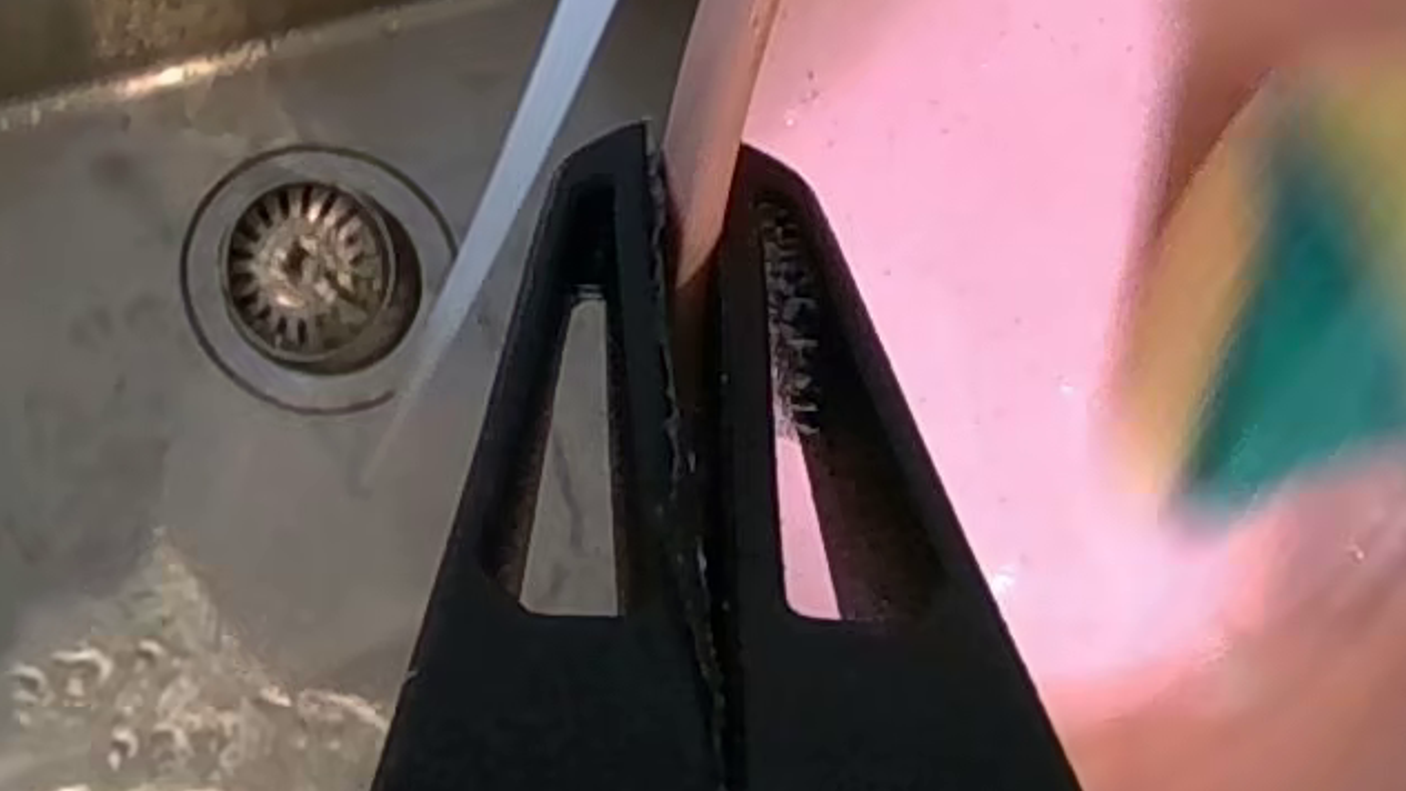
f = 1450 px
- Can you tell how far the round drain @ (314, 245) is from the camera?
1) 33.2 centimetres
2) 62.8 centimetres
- 2
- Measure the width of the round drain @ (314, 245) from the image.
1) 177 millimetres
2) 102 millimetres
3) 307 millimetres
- 2
